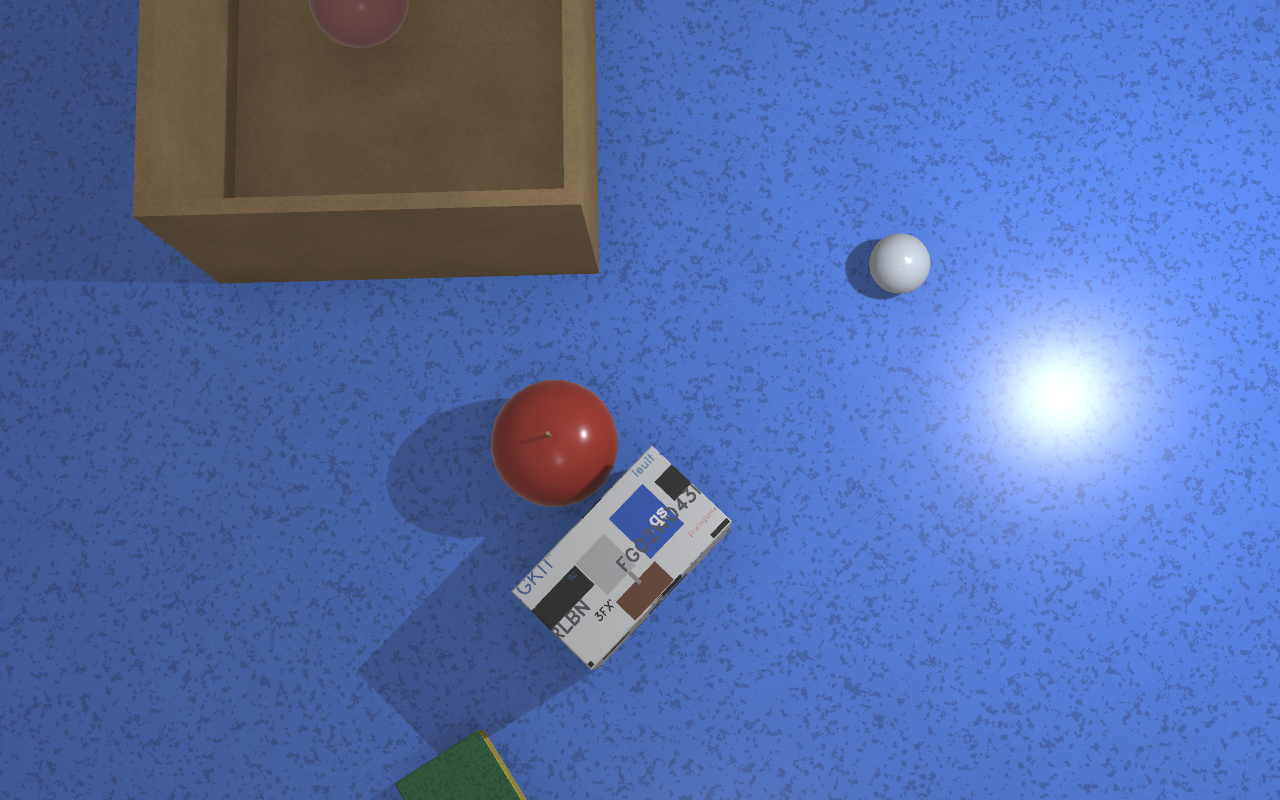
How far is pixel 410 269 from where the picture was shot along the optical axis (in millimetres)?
1056

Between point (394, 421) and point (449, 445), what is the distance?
4.1cm

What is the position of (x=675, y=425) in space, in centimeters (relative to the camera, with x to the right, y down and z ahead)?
(2.4, 1.7, 105.9)

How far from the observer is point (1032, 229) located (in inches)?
42.16

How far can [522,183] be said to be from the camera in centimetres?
108.6

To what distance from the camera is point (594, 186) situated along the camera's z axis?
1.046 m

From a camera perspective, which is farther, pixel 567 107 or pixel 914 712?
pixel 914 712

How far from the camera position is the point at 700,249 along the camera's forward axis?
1077 mm

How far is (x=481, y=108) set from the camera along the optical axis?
3.593ft

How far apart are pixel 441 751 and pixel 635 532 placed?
0.673ft

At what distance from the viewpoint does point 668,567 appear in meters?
0.962

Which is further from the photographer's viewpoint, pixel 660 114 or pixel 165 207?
pixel 660 114

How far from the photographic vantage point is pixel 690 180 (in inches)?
42.71

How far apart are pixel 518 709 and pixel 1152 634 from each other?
0.414 meters

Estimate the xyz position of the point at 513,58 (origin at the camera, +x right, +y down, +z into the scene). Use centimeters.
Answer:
(-8.8, -23.7, 110.0)

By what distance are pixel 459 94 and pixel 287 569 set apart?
345 millimetres

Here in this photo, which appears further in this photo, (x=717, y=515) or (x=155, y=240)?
(x=155, y=240)
